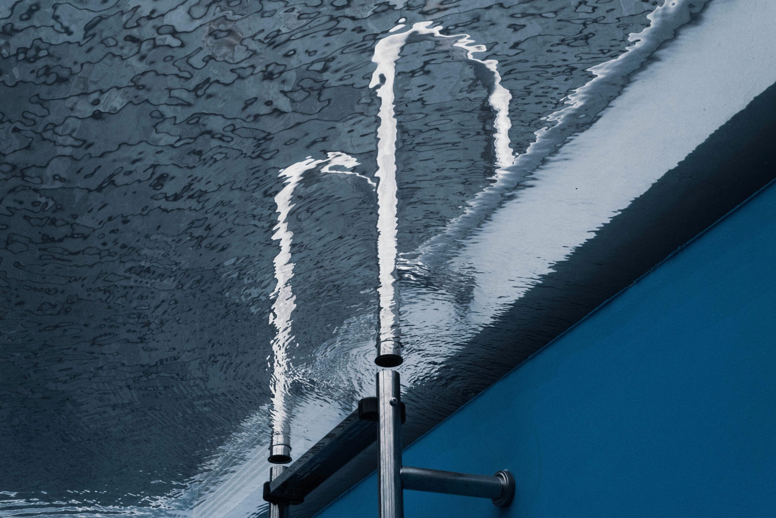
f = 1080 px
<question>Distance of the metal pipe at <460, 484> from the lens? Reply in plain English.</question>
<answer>Around 133.3 cm.</answer>
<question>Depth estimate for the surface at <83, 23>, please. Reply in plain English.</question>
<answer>The depth is 96.8 cm.</answer>
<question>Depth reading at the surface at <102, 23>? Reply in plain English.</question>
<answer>Looks like 96.9 cm.</answer>
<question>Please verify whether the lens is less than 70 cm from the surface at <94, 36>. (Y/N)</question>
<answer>N</answer>
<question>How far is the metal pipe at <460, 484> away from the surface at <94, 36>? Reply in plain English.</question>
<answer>I get 69.3 cm.</answer>
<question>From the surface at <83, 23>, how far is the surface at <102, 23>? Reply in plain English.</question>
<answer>Roughly 1.7 cm.</answer>
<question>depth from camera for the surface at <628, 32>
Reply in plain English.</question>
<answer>About 99.4 cm.</answer>
